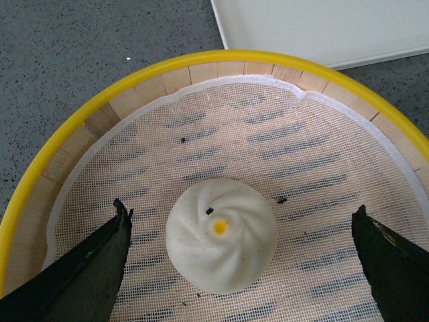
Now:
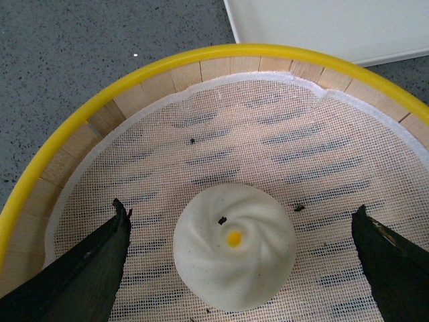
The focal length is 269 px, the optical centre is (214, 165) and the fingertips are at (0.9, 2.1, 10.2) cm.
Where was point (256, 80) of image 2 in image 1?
[241, 82]
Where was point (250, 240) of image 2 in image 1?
[234, 229]
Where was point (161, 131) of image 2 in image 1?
[154, 131]
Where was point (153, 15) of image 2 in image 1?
[145, 19]
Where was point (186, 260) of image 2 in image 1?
[177, 248]
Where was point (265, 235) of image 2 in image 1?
[248, 223]
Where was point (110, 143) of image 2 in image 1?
[106, 143]
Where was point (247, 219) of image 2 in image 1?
[232, 209]
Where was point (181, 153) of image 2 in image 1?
[173, 152]
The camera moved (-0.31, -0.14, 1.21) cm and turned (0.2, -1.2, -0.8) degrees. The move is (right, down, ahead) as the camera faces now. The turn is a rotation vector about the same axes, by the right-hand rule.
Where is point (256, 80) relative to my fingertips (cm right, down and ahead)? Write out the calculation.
Same point in image 1: (241, 82)
Lens distortion: small
Corrected for the turn = (241, 82) rotated by (-0.2, 1.2, 0.8) degrees = (248, 83)
Parallax in x = 248 - 256 = -8 px, too small to triangulate
Depth ~ 15.9 cm
Right of the camera = (x - centre x) * depth / focal length = (256 - 214) * 15.9 / 269 = 2.5 cm
Down from the camera = (y - centre y) * depth / focal length = (80 - 165) * 15.9 / 269 = -5.0 cm
From the fingertips = (right, down, depth) - fingertips = (2.5, -5.0, 15.9) - (0.9, 2.1, 10.2) = (1.6, -7.1, 5.7) cm
If I closed now, would that point be between the fingertips? no
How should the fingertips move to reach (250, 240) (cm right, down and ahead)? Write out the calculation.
Same point in image 1: (234, 229)
Lens distortion: small
Corrected for the turn = (234, 229) rotated by (-0.2, 1.2, 0.8) degrees = (239, 230)
Parallax in x = 239 - 250 = -11 px
Pixels from centre = 239 - 214 = 25 px
Depth = (focal length * move right - pixels from centre * move ahead) / parallax = (269 * (-0.31) - 25 * 1.21) / (-11) = (-83.39 - 30.25) / (-11) = -113.64 / (-11) = 10.3 cm
Right of the camera = (x - centre x) * depth / focal length = (250 - 214) * 10.3 / 269 = 1.4 cm
Down from the camera = (y - centre y) * depth / focal length = (240 - 165) * 10.3 / 269 = 2.9 cm
From the fingertips = (right, down, depth) - fingertips = (1.4, 2.9, 10.3) - (0.9, 2.1, 10.2) = (0.5, 0.8, 0.1) cm
If I closed now, would that point be between the fingertips? yes
